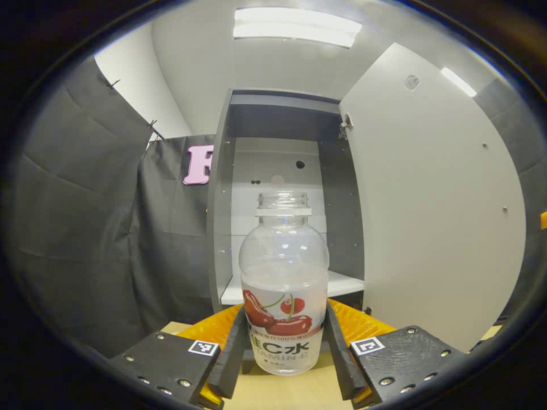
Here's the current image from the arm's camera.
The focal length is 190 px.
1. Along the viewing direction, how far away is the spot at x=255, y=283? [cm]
9.9 centimeters
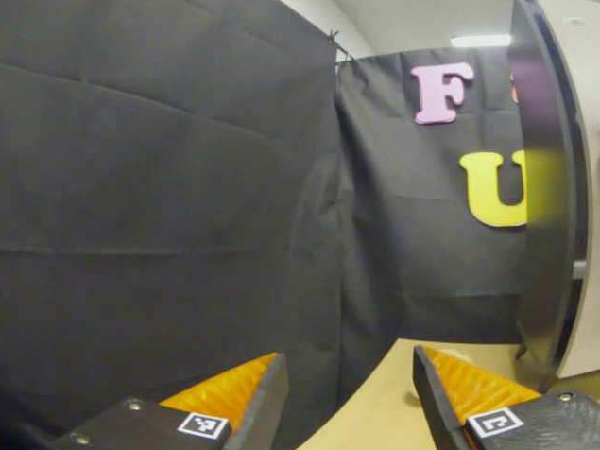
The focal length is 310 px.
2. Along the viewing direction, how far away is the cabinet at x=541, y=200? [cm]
49.8 centimeters
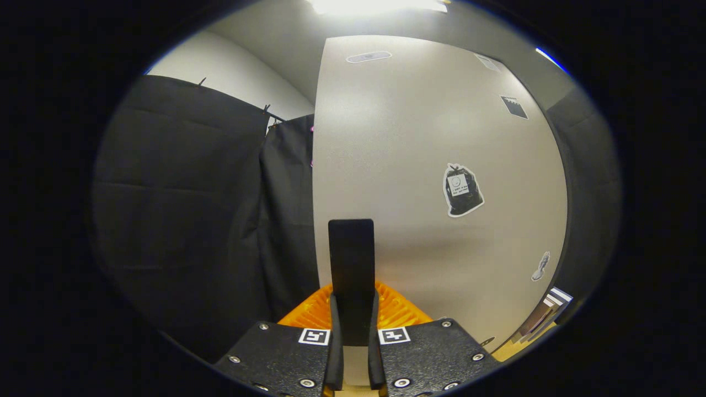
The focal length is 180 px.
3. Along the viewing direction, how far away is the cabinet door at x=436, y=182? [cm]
15.8 centimeters
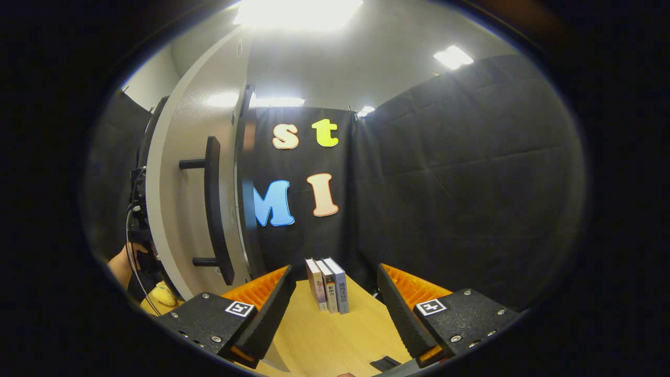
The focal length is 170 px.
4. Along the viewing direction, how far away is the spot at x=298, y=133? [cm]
105.5 centimeters
